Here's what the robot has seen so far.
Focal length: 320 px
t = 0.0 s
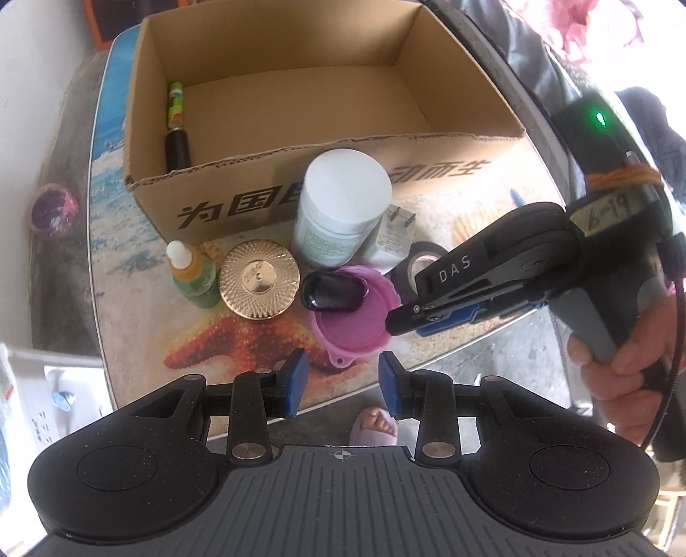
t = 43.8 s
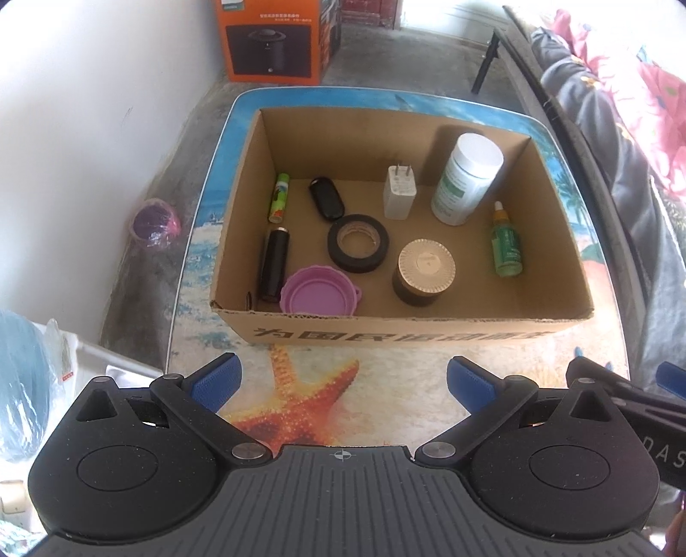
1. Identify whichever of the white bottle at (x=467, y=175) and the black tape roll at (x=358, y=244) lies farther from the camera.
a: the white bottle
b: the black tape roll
b
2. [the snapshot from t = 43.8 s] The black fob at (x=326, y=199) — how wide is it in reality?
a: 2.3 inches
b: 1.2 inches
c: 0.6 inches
b
